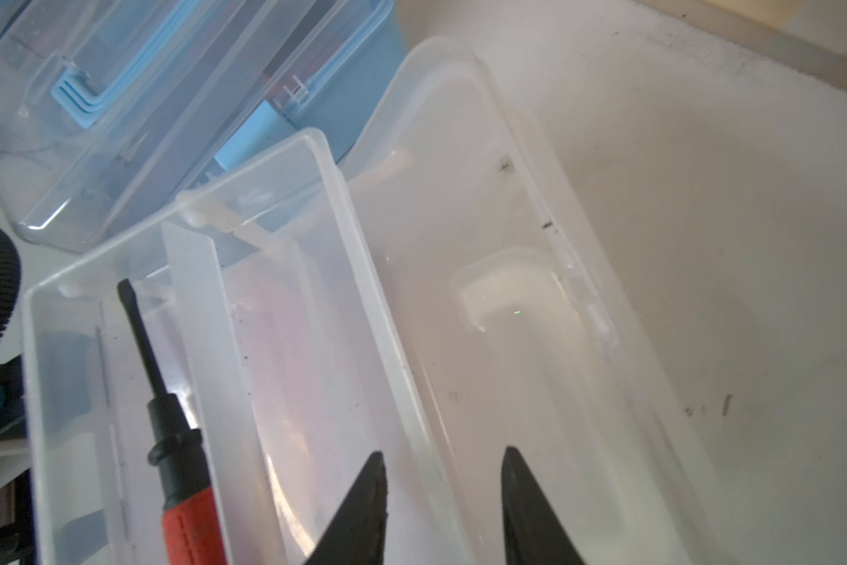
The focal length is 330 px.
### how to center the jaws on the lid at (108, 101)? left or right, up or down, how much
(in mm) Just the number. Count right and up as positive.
-174, +92

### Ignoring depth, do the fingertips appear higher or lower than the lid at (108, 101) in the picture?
lower

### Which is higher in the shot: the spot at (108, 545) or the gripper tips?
the gripper tips

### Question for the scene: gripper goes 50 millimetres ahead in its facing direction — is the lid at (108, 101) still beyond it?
yes

